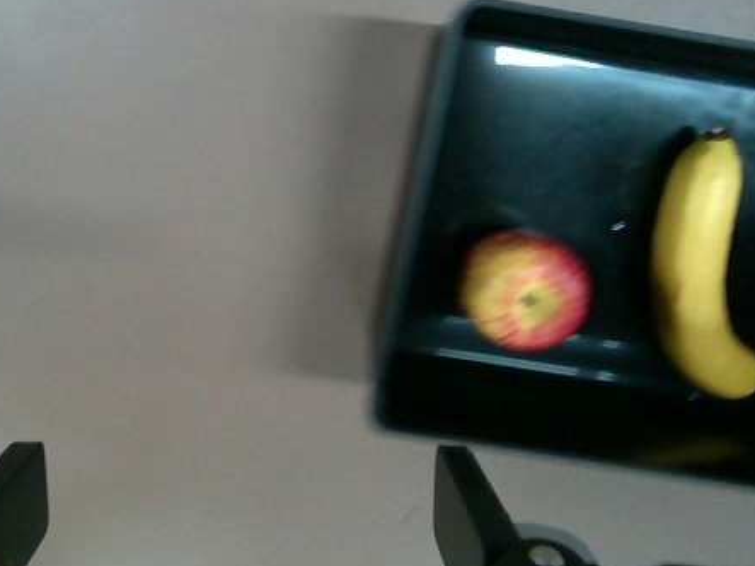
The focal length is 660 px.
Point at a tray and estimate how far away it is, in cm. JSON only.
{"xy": [561, 113], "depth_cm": 42.7}
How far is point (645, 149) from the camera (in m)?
0.431
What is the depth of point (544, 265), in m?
0.387
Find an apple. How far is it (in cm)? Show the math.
Pixel: (524, 283)
Opposite edges: (459, 291), (590, 291)
Apparent size = 590 - 459 = 131 px
Actual size ~ 7.6 cm
Distance from the camera = focal length * actual size / apparent size = 660 * 7.6 / 131 = 38.3 cm
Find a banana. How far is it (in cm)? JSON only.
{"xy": [703, 193], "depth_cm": 40.1}
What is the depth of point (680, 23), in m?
0.410
